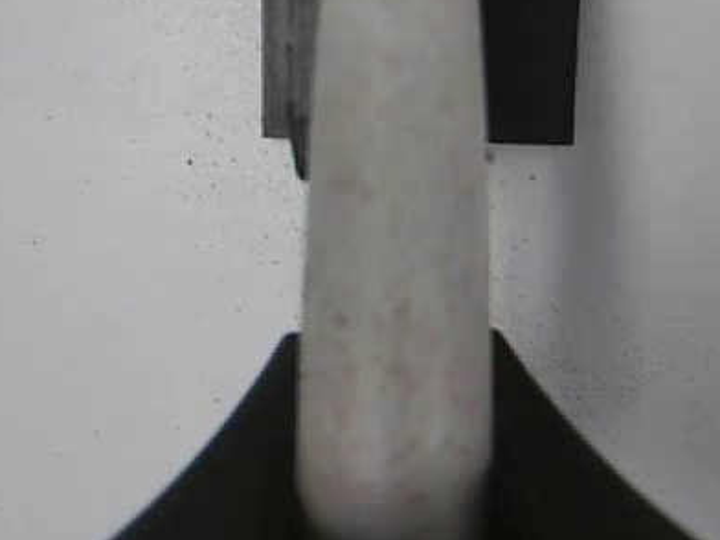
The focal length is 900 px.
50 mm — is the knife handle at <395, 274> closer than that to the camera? no
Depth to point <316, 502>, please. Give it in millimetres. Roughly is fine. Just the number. 91
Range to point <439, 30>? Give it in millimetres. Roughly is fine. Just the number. 91
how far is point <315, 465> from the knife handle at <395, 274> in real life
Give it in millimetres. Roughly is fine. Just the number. 21
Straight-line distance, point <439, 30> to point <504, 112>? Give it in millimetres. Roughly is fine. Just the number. 132
